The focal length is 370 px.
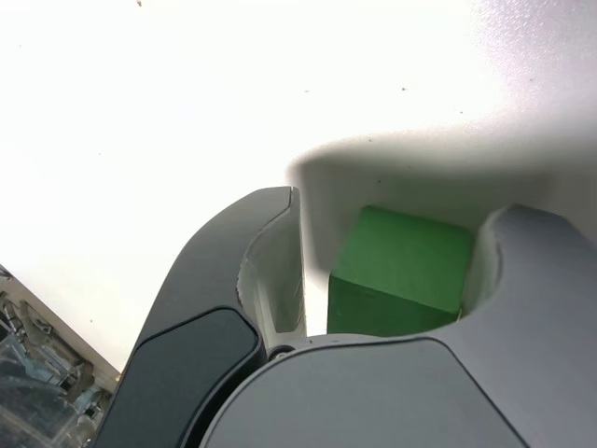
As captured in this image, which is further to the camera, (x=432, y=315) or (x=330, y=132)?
(x=330, y=132)

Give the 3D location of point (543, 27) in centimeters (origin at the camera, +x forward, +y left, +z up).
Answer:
(8.8, -6.0, 4.8)

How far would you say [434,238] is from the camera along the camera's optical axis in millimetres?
126

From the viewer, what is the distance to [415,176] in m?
0.13

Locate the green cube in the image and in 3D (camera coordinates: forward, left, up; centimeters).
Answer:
(400, 271), at (11.5, -3.3, -1.5)

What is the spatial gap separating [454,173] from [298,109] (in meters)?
0.06

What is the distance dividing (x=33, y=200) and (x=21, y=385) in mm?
4145

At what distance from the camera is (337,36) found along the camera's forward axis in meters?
0.11

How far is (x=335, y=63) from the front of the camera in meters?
0.11

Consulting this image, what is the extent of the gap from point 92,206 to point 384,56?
8.27 inches

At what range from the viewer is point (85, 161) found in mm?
208

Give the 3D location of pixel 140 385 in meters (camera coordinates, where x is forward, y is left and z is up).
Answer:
(0.062, 0.027, -0.028)

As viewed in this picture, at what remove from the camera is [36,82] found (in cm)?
18.2

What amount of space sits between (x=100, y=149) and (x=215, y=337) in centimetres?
16.7

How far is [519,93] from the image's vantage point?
0.10m

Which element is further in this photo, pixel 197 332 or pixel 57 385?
pixel 57 385

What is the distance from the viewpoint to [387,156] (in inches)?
4.98
